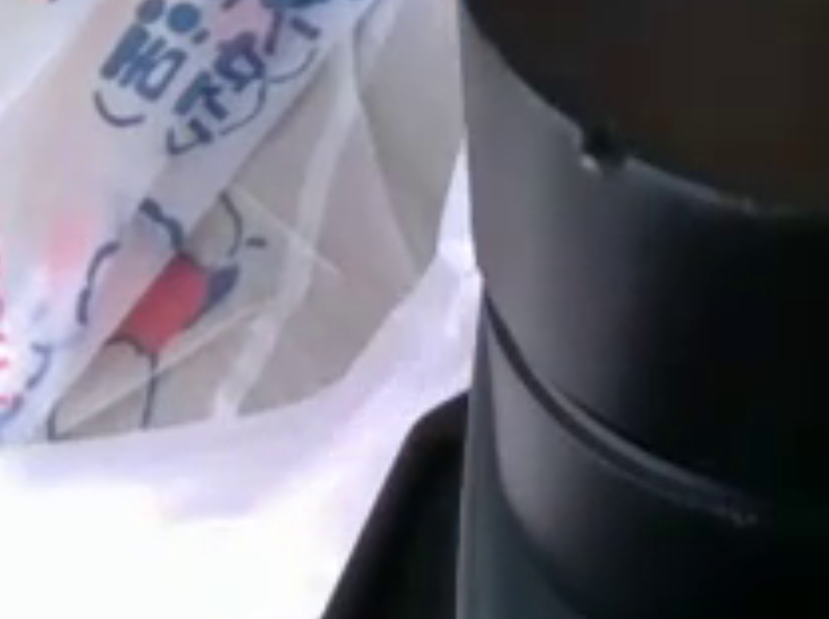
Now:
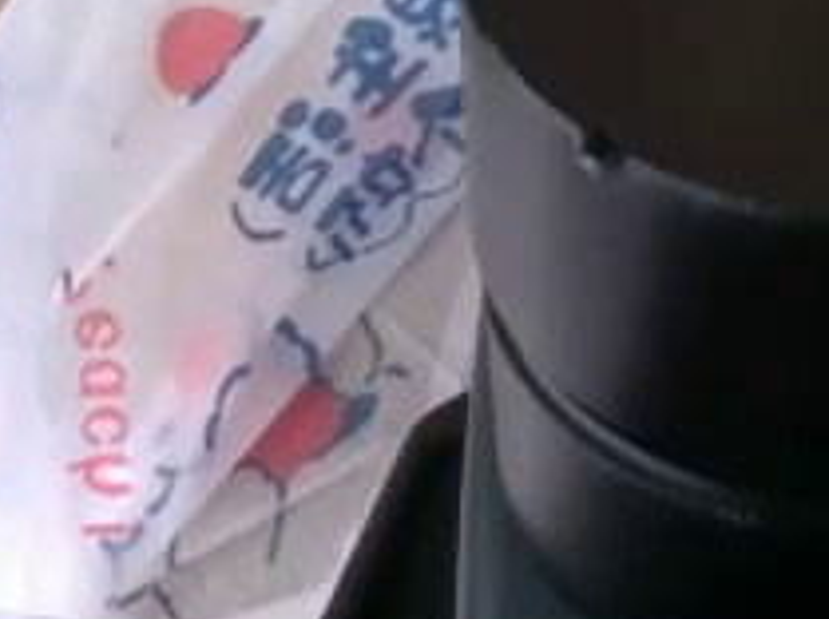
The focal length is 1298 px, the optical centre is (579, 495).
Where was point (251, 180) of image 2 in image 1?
[112, 71]
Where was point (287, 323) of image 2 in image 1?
[151, 203]
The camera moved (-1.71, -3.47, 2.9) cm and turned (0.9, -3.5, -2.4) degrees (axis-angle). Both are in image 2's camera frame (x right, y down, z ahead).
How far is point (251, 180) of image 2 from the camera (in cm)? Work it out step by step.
In image 1: (112, 71)
Lens distortion: small
Without the rotation = (112, 71) rotated by (-0.9, 3.5, 2.4) degrees = (219, 84)
Parallax in y = 84 − 180 = -96 px
Pixels from centre = 84 − 495 = -411 px
Depth = (focal length × move down − pixels from centre × move ahead) / parallax = (1298 × (-3.47) − (-411) × 2.9) / (-96) = (-4504.06 − (-1191.9)) / (-96) = -3312.16 / (-96) = 34.5 cm
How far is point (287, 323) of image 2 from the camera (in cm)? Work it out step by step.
In image 1: (151, 203)
Lens distortion: small
Without the rotation = (151, 203) rotated by (-0.9, 3.5, 2.4) degrees = (250, 214)
Parallax in y = 214 − 323 = -109 px
Pixels from centre = 214 − 495 = -281 px
Depth = (focal length × move down − pixels from centre × move ahead) / parallax = (1298 × (-3.47) − (-281) × 2.9) / (-109) = (-4504.06 − (-814.9)) / (-109) = -3689.16 / (-109) = 33.8 cm
